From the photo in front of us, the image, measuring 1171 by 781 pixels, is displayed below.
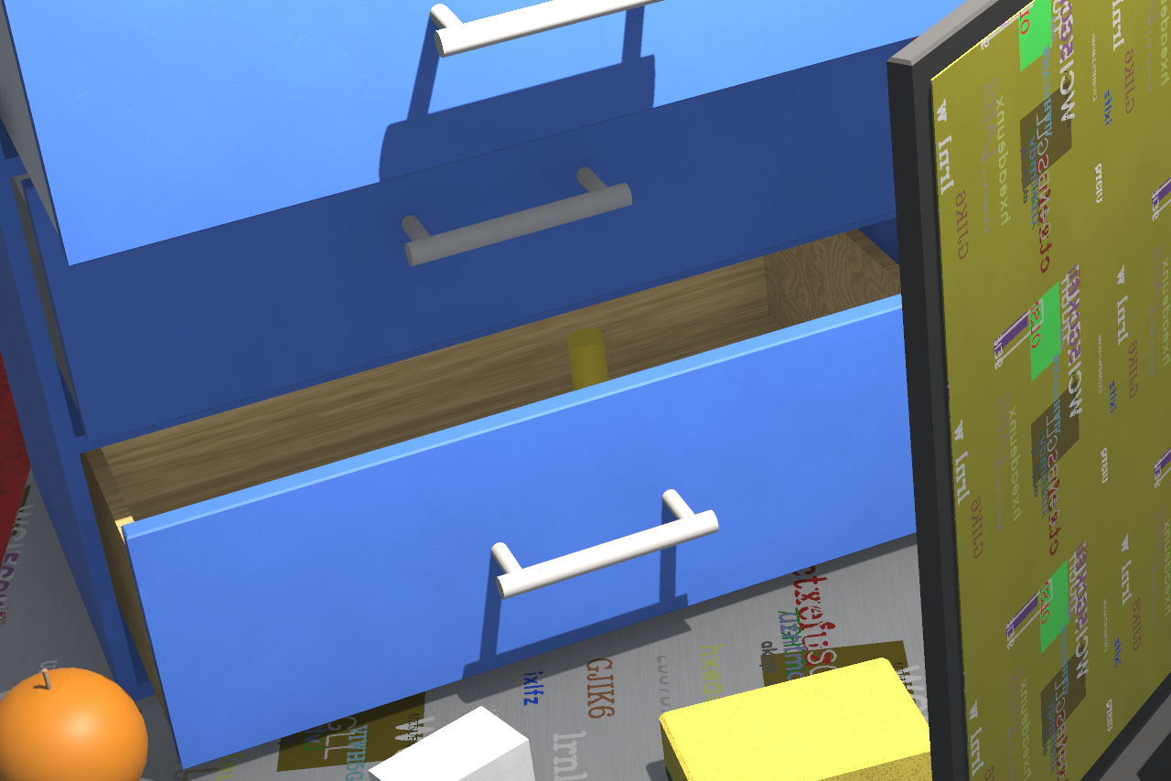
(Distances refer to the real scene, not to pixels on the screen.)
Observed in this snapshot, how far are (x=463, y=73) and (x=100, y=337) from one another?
9.05 inches

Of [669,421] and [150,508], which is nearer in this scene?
[669,421]

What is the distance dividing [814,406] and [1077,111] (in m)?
0.48

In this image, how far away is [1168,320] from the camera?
890 millimetres

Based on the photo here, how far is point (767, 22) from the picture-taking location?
111.6 cm

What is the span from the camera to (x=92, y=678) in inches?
47.60

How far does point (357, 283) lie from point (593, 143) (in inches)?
5.05

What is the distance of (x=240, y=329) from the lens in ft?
3.99

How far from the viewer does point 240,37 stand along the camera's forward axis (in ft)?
3.39

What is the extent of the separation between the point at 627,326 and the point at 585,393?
0.28 m

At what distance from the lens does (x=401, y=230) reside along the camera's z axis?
122.2 cm

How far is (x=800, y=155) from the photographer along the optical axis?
1.28 metres

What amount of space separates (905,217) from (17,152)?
0.54 m

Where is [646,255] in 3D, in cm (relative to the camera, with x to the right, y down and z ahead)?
(2.9, -6.5, 127.6)

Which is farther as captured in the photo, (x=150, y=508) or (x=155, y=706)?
(x=150, y=508)

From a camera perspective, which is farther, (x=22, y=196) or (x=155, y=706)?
(x=155, y=706)

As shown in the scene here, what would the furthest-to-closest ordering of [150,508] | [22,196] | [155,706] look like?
[150,508], [155,706], [22,196]

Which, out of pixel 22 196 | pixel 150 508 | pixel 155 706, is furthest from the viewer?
pixel 150 508

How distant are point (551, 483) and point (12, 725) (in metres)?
0.27

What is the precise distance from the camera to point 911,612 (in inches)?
50.67

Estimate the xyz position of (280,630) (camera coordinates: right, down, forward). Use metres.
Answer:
(-0.140, 0.110, 1.215)

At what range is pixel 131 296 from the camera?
3.897 ft

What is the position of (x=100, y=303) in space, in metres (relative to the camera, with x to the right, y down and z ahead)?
(-0.217, -0.039, 1.184)
